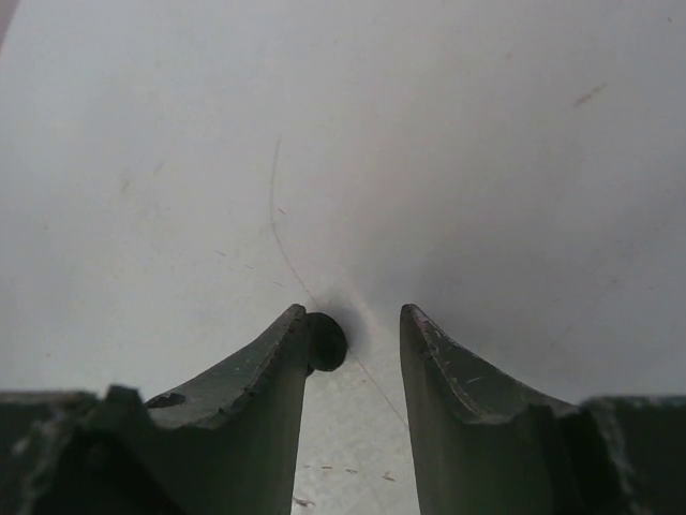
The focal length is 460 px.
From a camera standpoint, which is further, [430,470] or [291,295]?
[291,295]

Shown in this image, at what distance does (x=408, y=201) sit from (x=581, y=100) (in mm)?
57

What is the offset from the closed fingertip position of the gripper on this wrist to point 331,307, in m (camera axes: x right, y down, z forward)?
(-0.007, 0.000, 0.020)

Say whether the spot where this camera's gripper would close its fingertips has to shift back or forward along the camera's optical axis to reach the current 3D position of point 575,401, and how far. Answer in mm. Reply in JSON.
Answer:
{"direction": "back", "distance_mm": 25}

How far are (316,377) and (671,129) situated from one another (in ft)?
0.443

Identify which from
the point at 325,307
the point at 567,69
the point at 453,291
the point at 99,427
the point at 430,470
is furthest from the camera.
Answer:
the point at 325,307

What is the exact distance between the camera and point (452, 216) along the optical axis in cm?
14.2

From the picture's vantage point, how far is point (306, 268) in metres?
0.176

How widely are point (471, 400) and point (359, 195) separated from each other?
100 millimetres

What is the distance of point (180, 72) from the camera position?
213 mm

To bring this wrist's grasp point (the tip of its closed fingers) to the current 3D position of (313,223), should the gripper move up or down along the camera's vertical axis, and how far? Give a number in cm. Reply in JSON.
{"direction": "up", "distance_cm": 3.1}

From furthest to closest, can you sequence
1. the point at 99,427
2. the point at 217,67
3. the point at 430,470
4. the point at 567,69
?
1. the point at 217,67
2. the point at 567,69
3. the point at 430,470
4. the point at 99,427

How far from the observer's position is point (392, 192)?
6.05 inches

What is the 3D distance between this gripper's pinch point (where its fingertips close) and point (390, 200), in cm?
4.0

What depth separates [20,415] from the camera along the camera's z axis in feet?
0.113

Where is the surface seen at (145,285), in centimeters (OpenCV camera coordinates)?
(-10.0, 1.4, 23.6)

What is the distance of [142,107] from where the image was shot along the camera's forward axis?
0.759ft

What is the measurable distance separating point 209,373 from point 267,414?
14 mm

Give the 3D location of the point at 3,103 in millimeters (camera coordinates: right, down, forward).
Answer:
(-235, -107, 322)

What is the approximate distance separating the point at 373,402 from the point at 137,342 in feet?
0.465

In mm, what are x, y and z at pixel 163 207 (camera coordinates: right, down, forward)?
(-86, -24, 224)

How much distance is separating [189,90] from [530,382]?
18.5 cm

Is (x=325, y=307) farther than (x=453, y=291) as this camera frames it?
Yes

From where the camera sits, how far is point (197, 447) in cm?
5.3

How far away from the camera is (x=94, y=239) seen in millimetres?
261

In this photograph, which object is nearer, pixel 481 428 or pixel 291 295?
pixel 481 428

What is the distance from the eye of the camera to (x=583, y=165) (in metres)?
0.121
